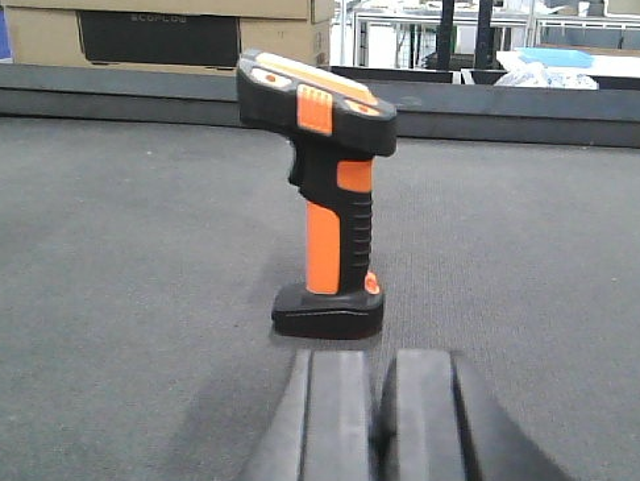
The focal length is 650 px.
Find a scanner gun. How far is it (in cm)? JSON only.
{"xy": [324, 197], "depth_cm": 42.2}
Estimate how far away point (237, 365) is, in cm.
41.1
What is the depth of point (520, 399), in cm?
39.0
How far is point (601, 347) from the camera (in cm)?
44.8
